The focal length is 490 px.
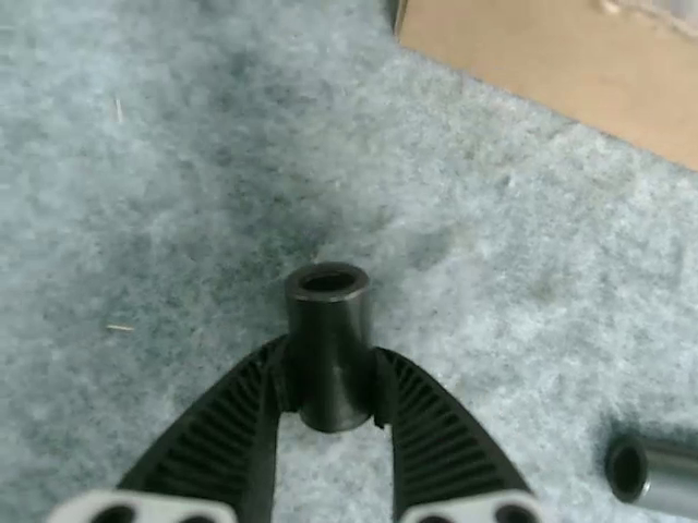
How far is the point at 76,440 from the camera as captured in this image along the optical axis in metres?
0.126

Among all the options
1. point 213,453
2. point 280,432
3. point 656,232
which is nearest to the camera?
point 213,453

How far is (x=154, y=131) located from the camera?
0.474 feet

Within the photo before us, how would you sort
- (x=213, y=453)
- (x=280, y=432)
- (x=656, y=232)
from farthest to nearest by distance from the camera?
(x=656, y=232) > (x=280, y=432) > (x=213, y=453)

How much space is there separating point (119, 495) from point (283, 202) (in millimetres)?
91

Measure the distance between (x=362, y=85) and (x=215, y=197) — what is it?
0.058m

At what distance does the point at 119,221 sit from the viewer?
13.8 cm

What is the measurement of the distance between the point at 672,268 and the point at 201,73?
0.158m

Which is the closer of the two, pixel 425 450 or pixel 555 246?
pixel 425 450

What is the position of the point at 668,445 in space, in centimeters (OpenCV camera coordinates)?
(8.4, 5.0, 13.5)

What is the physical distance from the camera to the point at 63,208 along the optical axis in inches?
5.39

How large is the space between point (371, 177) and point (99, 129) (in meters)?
0.080

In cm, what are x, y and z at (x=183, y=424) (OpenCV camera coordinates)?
(-3.2, 2.9, 8.8)

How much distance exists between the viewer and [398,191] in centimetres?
15.0

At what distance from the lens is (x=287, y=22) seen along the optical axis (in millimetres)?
156

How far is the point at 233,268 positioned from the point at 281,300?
16mm

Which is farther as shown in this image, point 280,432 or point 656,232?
point 656,232

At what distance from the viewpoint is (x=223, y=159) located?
0.476 ft

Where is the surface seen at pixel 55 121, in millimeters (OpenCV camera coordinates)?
(-88, -40, 141)

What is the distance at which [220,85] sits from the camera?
0.490 ft

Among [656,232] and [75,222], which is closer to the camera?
[75,222]

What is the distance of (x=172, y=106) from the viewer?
0.146 m

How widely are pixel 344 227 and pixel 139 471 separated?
86 mm
